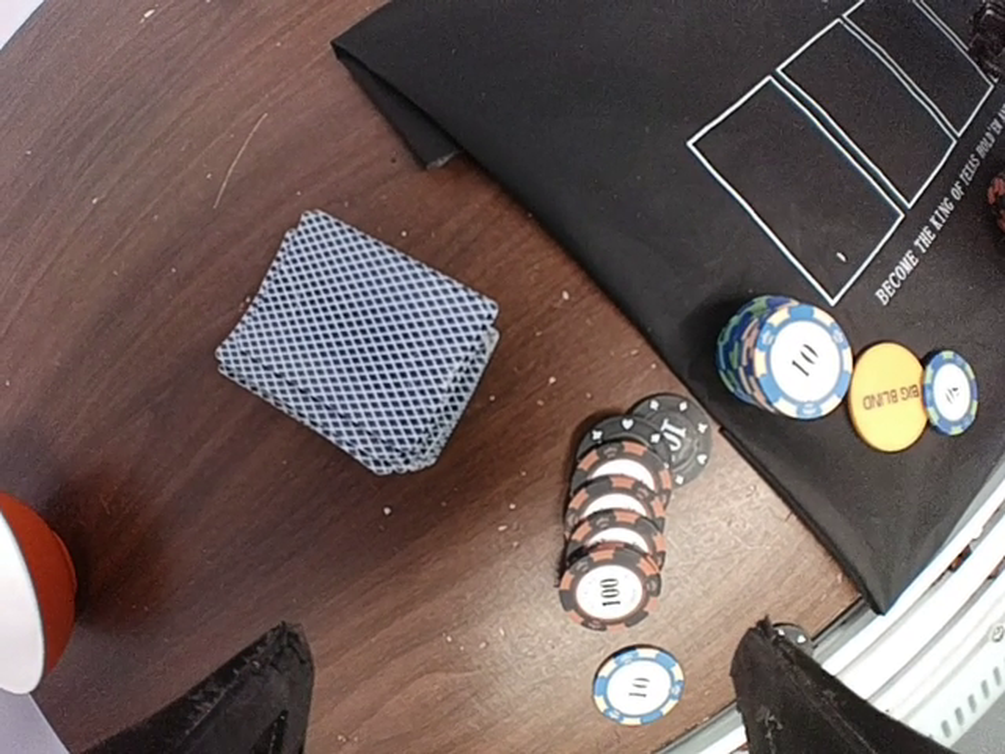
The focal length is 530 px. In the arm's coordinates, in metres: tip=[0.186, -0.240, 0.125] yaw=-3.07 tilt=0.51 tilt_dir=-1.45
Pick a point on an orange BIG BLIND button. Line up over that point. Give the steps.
Orange BIG BLIND button: at (884, 396)
Spot straight below the gripper: (534, 542)
Offset right in the image ≈ 0.157 m
Offset up in the image ≈ 0.057 m
Image right, in the arm's axes = (cos(yaw), sin(yaw)) = (cos(-3.07), sin(-3.07)) = (-0.997, -0.072)
Image up, in the arm's axes = (-sin(yaw), cos(yaw)) = (0.072, -0.997)
Move = offset right * image right + offset up * image up = 0.157 * (-0.997, -0.072) + 0.057 * (0.072, -0.997) = (-0.152, -0.068) m
Target = tip + move = (0.186, -0.240) + (-0.152, -0.068) = (0.034, -0.308) m
Length of the move = sqrt((-0.152)^2 + (-0.068)^2) = 0.167 m
Lined up to begin with (within 0.02 m)? 0.167 >= 0.02, so no
